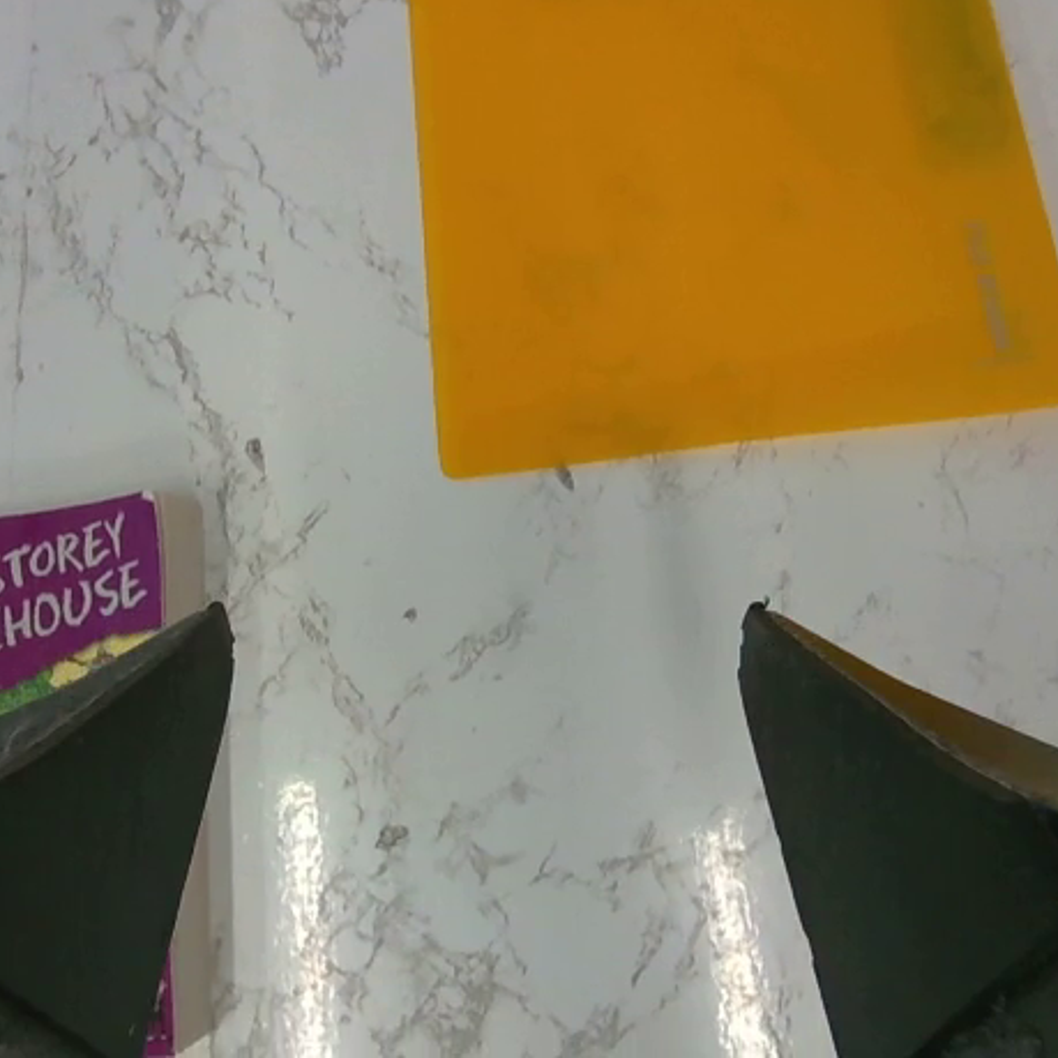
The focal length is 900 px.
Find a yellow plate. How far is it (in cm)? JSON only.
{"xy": [731, 199], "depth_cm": 36.4}
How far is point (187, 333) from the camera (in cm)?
39.2
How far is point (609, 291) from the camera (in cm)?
36.5
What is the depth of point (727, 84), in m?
0.38
